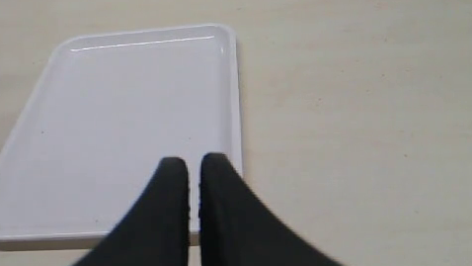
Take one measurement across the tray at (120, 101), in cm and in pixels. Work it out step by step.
Physical size ≈ 19.6 cm
Opposite edges: (6, 140), (239, 125)
Size in the image = √((239 - 6)² + (140 - 125)²) = 233 px
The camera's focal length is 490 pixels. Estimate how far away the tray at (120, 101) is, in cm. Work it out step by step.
Distance = focal length · physical size / size in the image = 490 · 19.6 / 233 = 41.2 cm
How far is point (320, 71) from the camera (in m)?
0.452
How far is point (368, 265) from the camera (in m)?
0.293
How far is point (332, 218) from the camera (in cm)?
32.3
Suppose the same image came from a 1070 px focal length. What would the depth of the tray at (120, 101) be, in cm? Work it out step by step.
Distance = focal length · physical size / size in the image = 1070 · 19.6 / 233 = 90.0 cm
